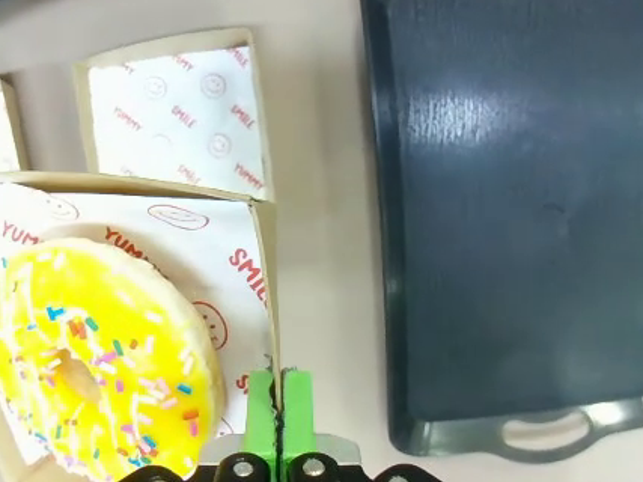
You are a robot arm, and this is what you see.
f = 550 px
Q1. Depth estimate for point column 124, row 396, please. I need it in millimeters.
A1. 155 mm

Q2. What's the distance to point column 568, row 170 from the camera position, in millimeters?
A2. 382 mm

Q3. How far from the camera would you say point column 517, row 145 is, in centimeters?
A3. 37.8 cm

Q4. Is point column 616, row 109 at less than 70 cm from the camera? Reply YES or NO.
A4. YES

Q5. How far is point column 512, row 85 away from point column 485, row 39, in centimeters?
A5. 3.7 cm

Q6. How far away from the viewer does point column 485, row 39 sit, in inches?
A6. 14.1 in

